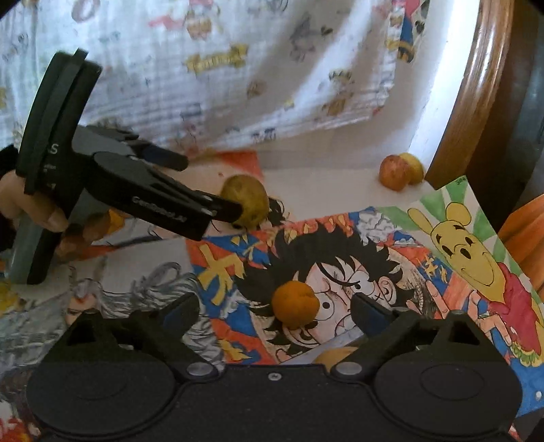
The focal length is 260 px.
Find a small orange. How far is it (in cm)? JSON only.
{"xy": [295, 304], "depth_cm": 18.1}
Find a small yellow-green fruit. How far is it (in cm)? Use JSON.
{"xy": [244, 189], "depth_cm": 24.7}
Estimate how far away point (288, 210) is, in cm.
31.1
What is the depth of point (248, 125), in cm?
31.1
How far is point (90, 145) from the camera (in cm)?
13.3
